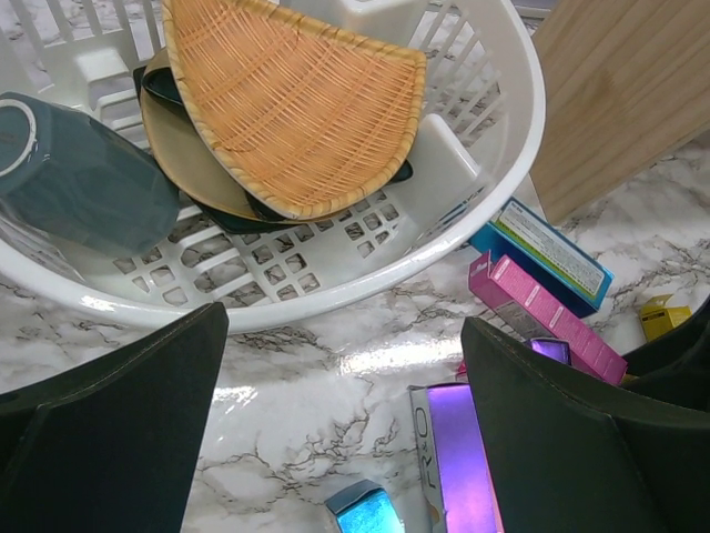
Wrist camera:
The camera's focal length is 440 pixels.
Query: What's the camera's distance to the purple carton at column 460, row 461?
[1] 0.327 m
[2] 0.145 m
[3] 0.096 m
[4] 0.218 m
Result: [1] 0.327 m
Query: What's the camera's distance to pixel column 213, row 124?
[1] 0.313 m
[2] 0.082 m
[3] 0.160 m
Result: [1] 0.313 m
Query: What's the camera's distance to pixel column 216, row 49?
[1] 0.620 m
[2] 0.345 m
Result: [2] 0.345 m
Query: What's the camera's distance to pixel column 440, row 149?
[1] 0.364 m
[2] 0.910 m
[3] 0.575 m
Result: [1] 0.364 m
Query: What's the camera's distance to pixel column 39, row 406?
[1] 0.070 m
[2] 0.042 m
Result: [1] 0.070 m
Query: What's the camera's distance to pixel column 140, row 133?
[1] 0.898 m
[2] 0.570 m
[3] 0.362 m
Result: [3] 0.362 m
